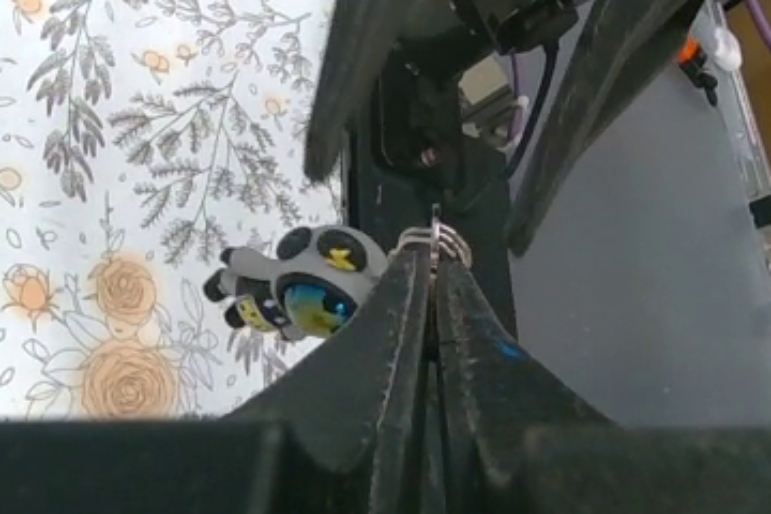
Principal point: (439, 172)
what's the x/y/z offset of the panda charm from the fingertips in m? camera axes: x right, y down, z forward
(-0.027, 0.008, 0.031)

